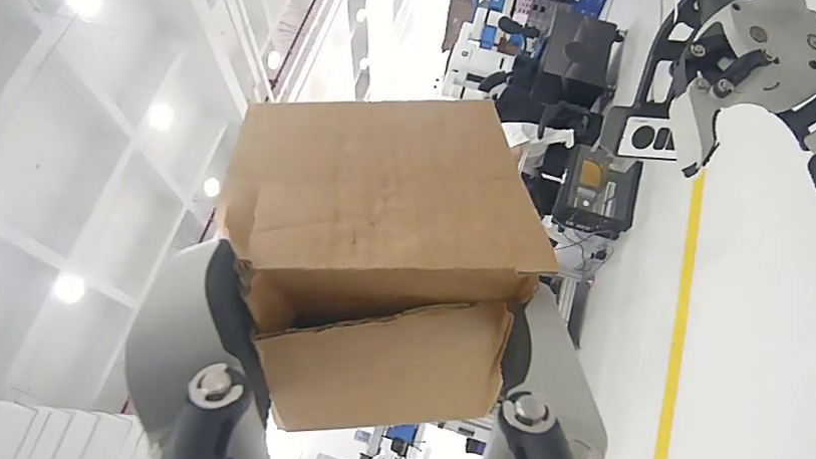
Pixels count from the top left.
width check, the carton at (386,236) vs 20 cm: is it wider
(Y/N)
N

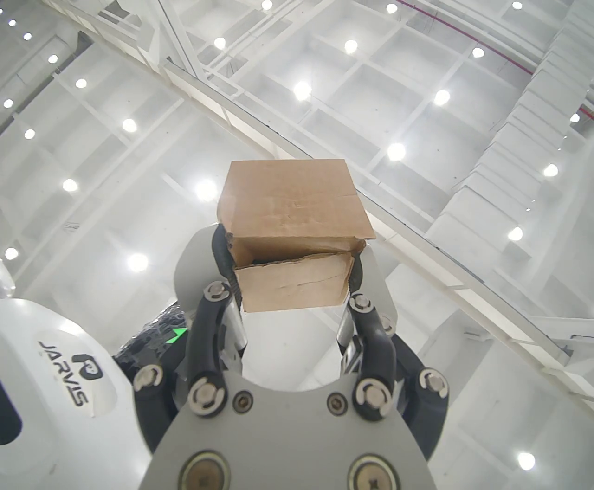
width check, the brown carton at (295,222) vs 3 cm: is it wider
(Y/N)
Y

